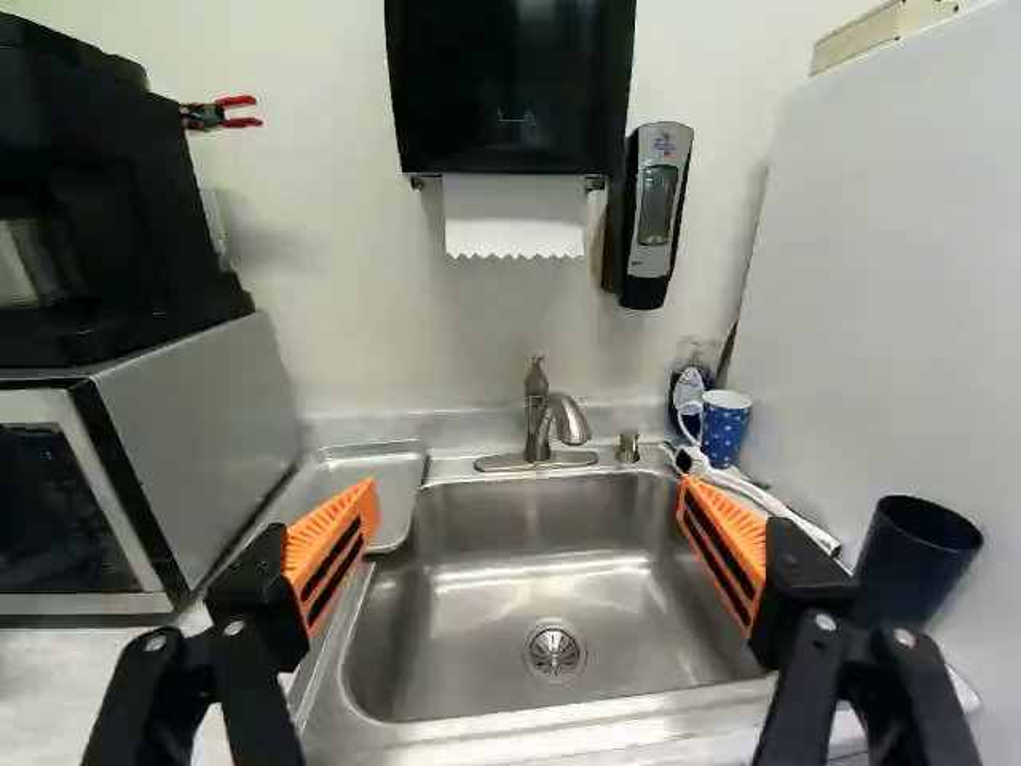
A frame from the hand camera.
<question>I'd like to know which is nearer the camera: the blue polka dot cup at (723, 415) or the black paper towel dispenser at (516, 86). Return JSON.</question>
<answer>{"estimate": "black paper towel dispenser"}</answer>
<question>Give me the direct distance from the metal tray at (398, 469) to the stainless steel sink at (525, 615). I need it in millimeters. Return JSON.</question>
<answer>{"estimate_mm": 372}</answer>
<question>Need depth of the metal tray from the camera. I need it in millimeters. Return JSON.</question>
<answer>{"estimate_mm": 773}</answer>
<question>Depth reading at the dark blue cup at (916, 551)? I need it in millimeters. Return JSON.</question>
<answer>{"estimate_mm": 361}</answer>
